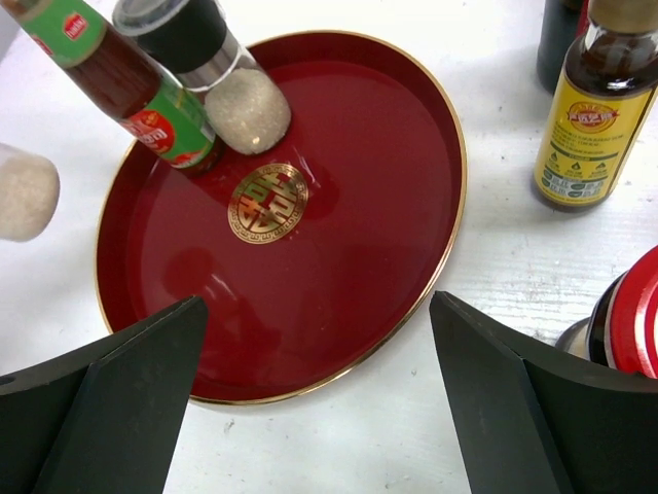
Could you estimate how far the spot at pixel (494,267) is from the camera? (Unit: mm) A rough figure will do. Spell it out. two hundred forty-five millimetres
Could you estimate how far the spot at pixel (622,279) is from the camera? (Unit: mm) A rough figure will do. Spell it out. one hundred six millimetres
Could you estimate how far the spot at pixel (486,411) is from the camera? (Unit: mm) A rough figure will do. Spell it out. ninety-six millimetres
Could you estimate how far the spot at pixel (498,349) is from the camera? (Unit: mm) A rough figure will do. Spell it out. eighty-nine millimetres
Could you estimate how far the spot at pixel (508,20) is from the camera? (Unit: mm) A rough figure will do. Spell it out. three hundred six millimetres
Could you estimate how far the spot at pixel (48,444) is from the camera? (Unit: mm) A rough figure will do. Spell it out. sixty-seven millimetres
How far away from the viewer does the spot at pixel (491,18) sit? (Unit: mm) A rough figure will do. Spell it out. three hundred twelve millimetres
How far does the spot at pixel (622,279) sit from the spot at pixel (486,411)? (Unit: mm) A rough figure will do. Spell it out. fifty-one millimetres
